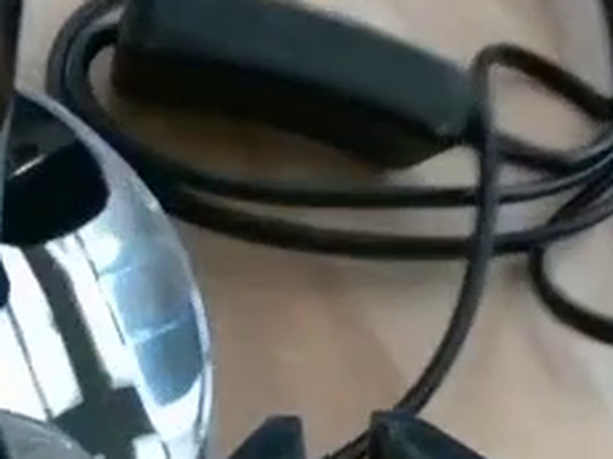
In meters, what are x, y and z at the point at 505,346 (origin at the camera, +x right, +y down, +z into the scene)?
(0.036, 0.022, 0.159)

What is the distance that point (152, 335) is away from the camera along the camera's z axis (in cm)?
13.4

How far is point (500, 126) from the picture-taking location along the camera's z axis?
0.195 metres

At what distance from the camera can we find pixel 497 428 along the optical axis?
14.8 cm

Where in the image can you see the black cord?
(481, 128)

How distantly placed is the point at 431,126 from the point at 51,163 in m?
0.070

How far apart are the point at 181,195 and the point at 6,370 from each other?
4.5 cm

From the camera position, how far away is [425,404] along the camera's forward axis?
0.476 feet

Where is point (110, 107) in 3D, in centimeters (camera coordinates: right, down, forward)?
(-3.7, -2.3, 16.4)

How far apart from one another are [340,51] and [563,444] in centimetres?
8.2

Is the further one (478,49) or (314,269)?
(478,49)

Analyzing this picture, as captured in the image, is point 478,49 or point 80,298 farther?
point 478,49

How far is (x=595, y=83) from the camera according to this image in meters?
0.215

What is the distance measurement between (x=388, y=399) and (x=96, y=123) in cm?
7.1

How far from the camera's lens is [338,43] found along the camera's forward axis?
6.64 inches

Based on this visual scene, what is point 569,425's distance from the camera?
15.4 centimetres

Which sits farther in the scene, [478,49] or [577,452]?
[478,49]

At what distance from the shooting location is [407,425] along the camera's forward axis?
0.098 meters
